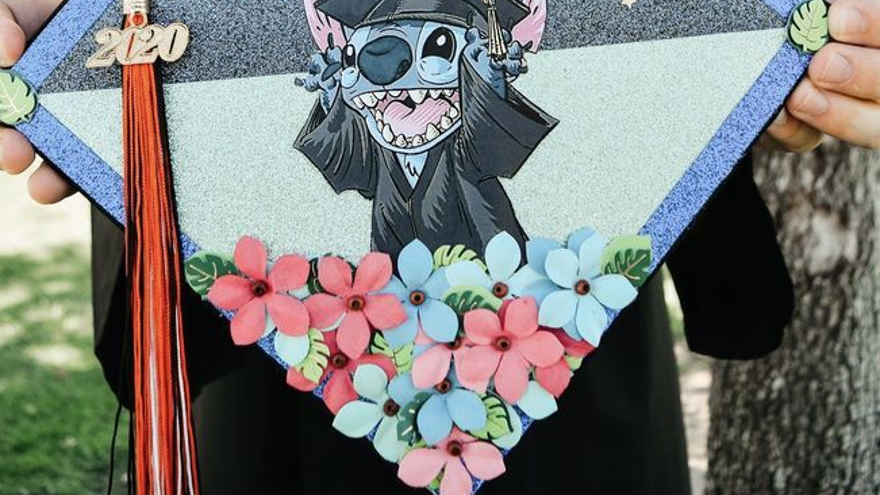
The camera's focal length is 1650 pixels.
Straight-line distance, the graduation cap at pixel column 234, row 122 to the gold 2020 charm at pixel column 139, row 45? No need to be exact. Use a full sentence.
Measured point to point, the graduation cap at pixel column 234, row 122 and the gold 2020 charm at pixel column 139, row 45 are 49 mm apart.
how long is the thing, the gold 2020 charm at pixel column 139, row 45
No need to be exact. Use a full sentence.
At its longest, the gold 2020 charm at pixel column 139, row 45 measures roughly 42 mm.
